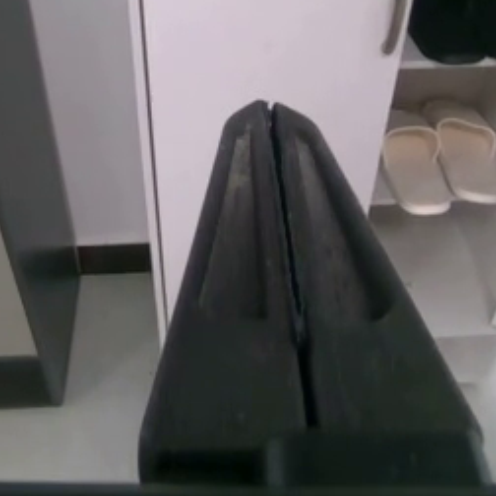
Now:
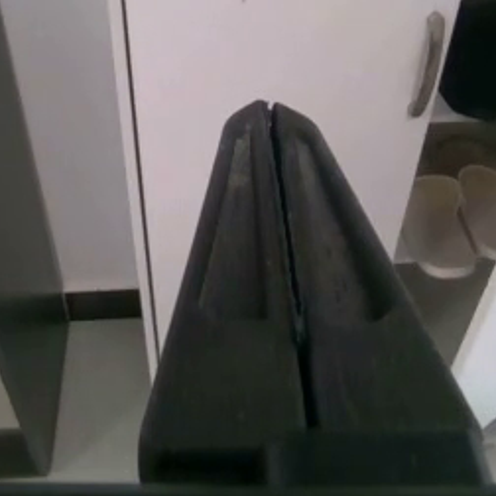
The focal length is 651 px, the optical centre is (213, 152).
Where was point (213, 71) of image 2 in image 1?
[213, 11]
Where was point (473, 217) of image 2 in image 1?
[451, 163]
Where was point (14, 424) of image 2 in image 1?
[33, 351]
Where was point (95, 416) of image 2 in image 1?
[105, 357]
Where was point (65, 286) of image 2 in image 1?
[78, 240]
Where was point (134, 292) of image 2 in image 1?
[145, 246]
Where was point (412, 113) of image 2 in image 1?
[383, 50]
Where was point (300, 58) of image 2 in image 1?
[287, 0]
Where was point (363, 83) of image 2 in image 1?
[342, 24]
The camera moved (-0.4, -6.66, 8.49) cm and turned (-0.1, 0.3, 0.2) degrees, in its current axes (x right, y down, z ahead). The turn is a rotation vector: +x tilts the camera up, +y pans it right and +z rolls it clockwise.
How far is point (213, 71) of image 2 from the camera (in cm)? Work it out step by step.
Same point in image 1: (213, 11)
Lens distortion: small
Corrected for the turn = (213, 11) rotated by (0.1, -0.3, -0.2) degrees = (209, 10)
Parallax in y = 10 - 71 = -61 px
Pixels from centre = 10 - 152 = -142 px
Depth = (focal length * move down - pixels from centre * move ahead) / parallax = (651 * (-6.66) - (-142) * 8.49) / (-61) = (-4335.66 - (-1205.58)) / (-61) = -3130.08 / (-61) = 51.3 cm
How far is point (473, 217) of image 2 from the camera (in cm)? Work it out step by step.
Same point in image 1: (451, 163)
Lens distortion: small
Corrected for the turn = (451, 163) rotated by (0.1, -0.3, -0.2) degrees = (447, 161)
Parallax in y = 161 - 217 = -56 px
Pixels from centre = 161 - 152 = 9 px
Depth = (focal length * move down - pixels from centre * move ahead) / parallax = (651 * (-6.66) - 9 * 8.49) / (-56) = (-4335.66 - 76.41) / (-56) = -4412.07 / (-56) = 78.8 cm
